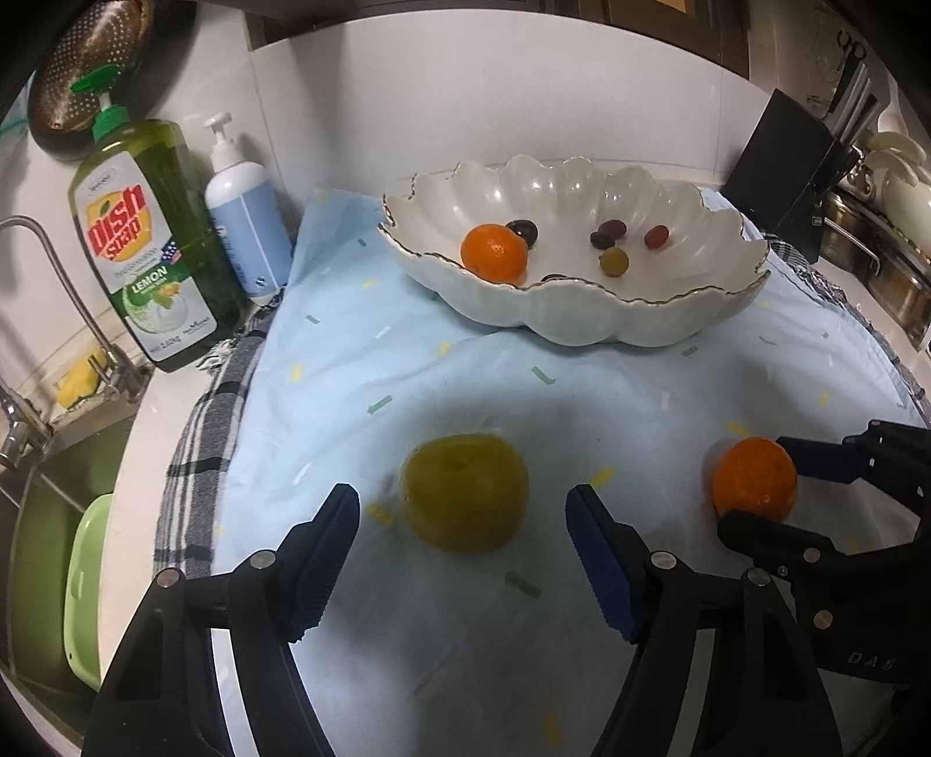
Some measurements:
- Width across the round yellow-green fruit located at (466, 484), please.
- ~1.7 inches
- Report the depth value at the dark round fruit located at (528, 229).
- ~10.6 inches
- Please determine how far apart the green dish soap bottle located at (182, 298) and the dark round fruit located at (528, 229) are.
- ~11.4 inches
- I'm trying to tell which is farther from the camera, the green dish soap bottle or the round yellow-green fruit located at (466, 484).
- The green dish soap bottle
